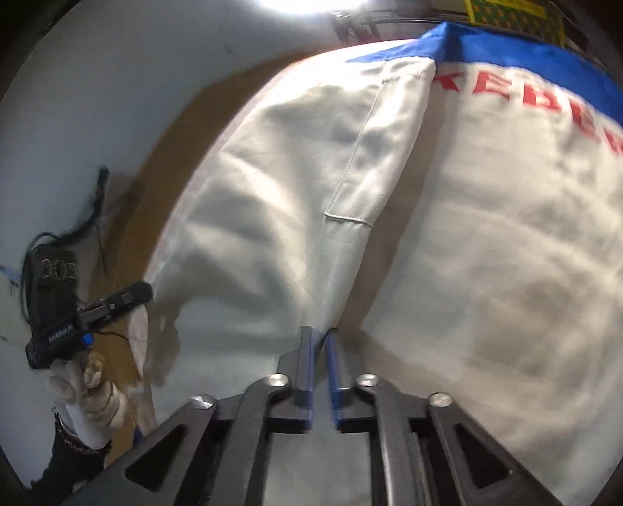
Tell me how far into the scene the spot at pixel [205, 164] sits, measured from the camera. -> I'd say 32.4 cm.
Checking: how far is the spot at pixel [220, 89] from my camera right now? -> 147.6 cm or so.
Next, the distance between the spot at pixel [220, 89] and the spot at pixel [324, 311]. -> Looks like 219.6 cm.
